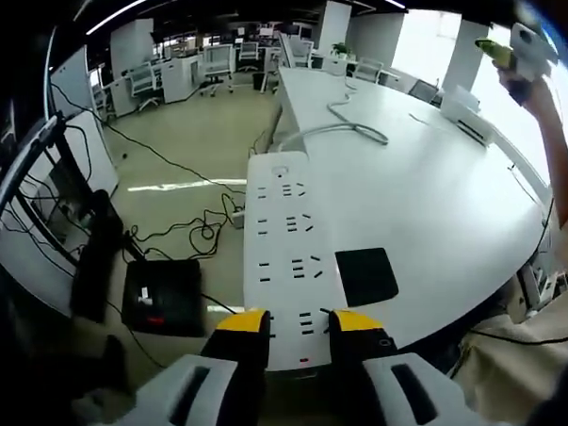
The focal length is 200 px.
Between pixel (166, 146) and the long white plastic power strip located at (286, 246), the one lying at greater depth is pixel (166, 146).
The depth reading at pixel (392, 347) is 63mm.
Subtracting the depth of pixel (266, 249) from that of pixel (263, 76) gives 2622mm.
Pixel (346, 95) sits 535mm from the camera.
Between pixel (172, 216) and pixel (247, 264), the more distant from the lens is pixel (172, 216).
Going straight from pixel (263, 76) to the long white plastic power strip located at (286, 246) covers 3537mm.
